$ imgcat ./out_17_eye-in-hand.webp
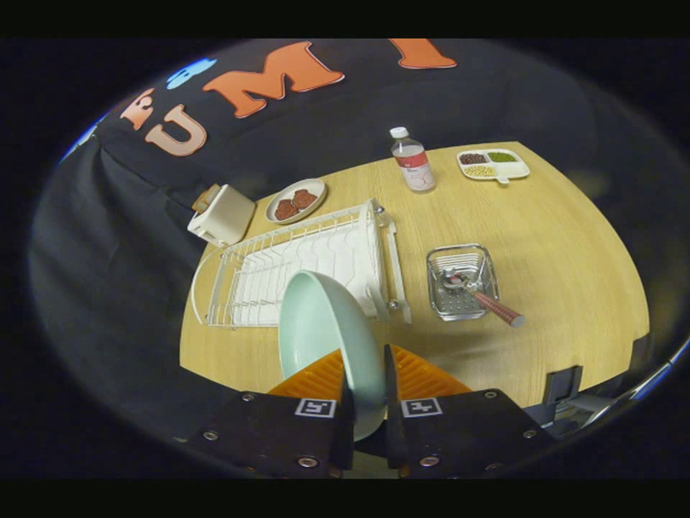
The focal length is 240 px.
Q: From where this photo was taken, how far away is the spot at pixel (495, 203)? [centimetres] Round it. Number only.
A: 37
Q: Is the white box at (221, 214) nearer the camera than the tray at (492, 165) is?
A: no
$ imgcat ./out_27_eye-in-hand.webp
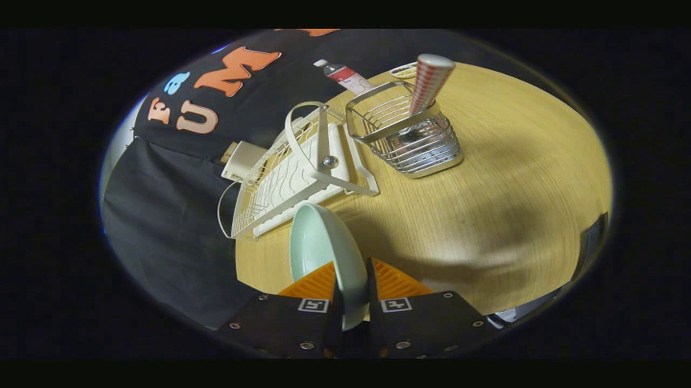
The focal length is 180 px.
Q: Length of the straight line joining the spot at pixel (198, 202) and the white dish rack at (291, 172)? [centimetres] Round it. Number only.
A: 79
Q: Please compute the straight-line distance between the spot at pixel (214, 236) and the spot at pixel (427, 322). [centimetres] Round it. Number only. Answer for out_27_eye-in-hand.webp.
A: 108
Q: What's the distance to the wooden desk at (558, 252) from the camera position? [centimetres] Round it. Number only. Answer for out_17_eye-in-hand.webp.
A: 27
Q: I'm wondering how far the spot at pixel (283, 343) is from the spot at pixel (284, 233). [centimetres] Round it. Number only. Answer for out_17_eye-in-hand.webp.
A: 38
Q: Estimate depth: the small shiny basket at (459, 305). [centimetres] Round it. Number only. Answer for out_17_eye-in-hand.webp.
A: 30
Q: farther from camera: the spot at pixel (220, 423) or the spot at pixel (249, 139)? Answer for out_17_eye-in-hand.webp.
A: spot at pixel (249, 139)
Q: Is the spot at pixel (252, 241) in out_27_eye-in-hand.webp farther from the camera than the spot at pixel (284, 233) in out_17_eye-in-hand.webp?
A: no
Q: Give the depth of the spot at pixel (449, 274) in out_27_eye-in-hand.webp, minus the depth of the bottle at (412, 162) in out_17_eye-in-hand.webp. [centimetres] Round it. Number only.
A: -25
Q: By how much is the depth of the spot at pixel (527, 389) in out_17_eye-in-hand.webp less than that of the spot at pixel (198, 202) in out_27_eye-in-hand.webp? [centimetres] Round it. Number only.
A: 53
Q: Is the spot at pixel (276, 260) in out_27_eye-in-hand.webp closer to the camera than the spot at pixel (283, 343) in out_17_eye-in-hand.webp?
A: no
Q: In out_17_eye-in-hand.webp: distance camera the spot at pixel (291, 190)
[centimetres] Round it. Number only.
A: 65
